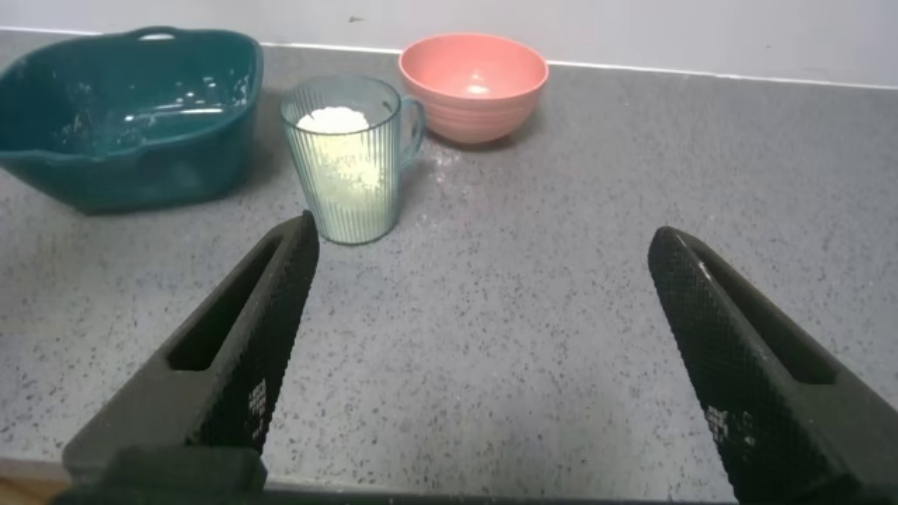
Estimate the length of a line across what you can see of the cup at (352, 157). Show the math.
Physical size ≈ 13.3 cm
Edge pixels: (352, 76), (352, 243)
Apparent size = 243 − 76 = 167 px
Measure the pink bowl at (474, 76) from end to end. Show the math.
Physical size ≈ 12.6 cm
Edge pixels: (406, 88), (542, 88)
Apparent size = 542 − 406 = 136 px
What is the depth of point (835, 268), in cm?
37.2
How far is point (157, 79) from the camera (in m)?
0.46
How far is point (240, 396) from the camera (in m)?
0.08
